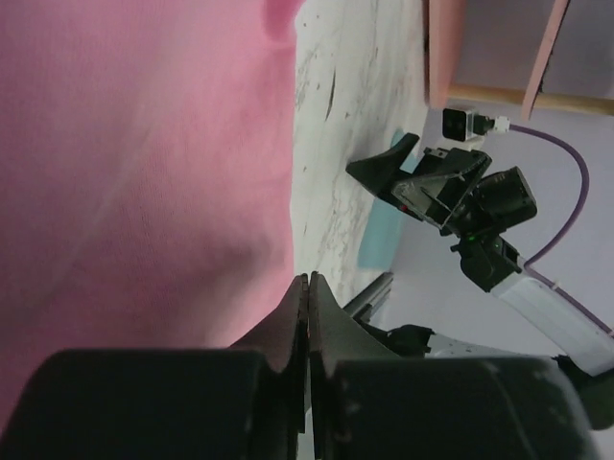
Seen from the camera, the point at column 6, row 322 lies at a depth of 3.5 inches.
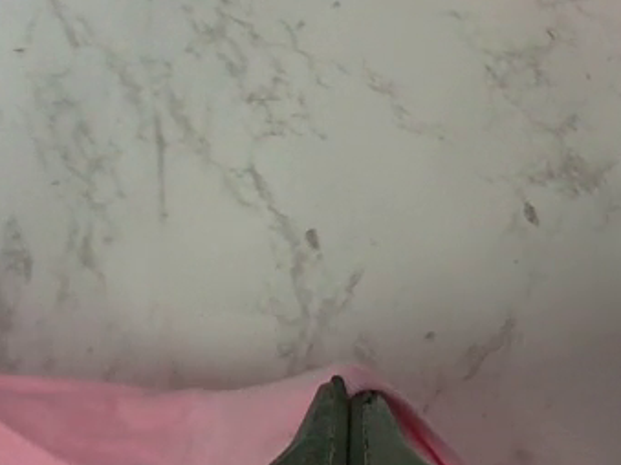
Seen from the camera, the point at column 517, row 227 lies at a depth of 14.1 inches.
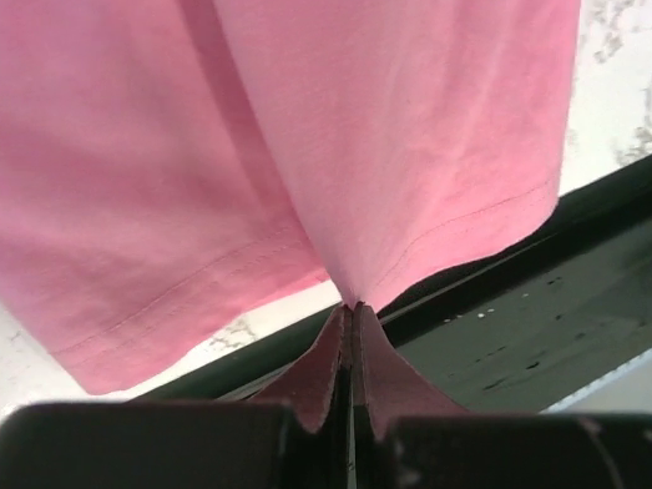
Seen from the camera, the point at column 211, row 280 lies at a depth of 6.8 inches.
